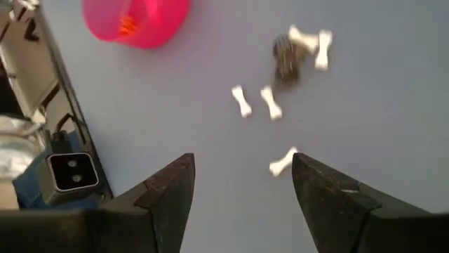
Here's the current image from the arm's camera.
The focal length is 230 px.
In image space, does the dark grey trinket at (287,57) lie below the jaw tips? no
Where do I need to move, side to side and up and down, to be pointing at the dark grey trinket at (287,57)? 37 mm right / 44 mm up
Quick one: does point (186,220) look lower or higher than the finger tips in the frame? lower
